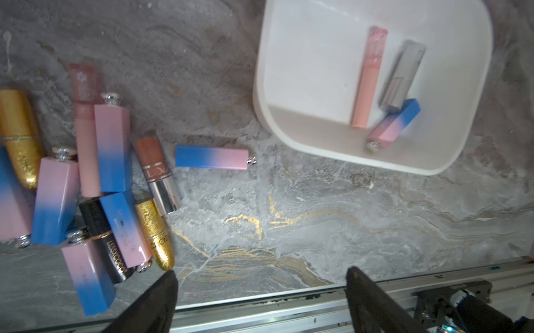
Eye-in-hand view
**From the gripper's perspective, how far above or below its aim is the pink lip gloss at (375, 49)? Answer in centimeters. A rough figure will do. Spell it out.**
up: eleven centimetres

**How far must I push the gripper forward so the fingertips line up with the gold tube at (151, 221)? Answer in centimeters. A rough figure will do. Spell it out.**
eight centimetres

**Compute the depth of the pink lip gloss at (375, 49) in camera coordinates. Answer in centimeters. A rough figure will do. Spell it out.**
twenty-two centimetres

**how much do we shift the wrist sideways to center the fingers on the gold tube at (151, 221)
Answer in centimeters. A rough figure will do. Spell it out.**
left: eleven centimetres

